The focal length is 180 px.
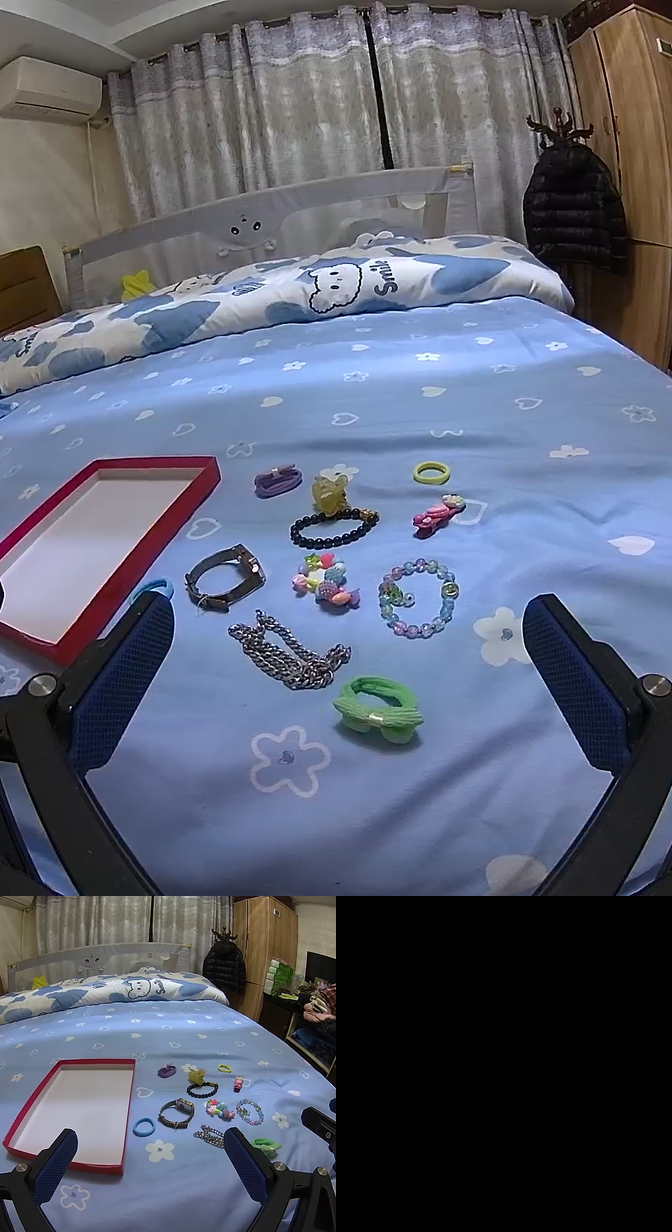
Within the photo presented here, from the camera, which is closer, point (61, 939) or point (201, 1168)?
point (201, 1168)

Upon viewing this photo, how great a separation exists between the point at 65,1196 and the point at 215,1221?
19.7 cm

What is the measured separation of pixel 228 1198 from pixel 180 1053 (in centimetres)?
39.9

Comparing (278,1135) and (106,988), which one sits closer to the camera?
(278,1135)

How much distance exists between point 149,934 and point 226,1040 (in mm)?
2079

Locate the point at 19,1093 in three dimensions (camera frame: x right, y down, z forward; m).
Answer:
(-0.365, 0.066, 0.319)

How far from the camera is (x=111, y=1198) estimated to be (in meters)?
0.167

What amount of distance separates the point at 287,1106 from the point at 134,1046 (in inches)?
18.21

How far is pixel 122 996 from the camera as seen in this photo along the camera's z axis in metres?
1.037

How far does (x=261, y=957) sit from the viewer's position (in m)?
1.630

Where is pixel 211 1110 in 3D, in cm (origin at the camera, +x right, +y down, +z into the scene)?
(8.3, 8.7, 31.9)

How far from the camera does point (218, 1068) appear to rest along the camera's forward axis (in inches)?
18.34

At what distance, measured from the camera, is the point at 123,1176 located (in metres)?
0.199

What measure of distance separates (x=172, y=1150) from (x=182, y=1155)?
18 mm

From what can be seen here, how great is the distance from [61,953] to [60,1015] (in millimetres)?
977

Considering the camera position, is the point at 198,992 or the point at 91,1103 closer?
the point at 91,1103

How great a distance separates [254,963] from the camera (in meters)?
1.754

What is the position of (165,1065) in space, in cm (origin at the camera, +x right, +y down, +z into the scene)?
(-0.6, 0.3, 46.8)

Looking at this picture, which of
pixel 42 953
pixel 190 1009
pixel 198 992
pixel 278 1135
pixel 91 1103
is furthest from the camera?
pixel 42 953

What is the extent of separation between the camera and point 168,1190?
18.6 cm

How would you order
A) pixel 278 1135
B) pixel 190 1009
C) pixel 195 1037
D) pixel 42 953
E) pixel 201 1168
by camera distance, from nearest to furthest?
pixel 201 1168
pixel 278 1135
pixel 195 1037
pixel 190 1009
pixel 42 953

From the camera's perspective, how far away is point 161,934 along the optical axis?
6.232 ft

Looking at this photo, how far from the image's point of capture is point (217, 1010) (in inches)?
38.71
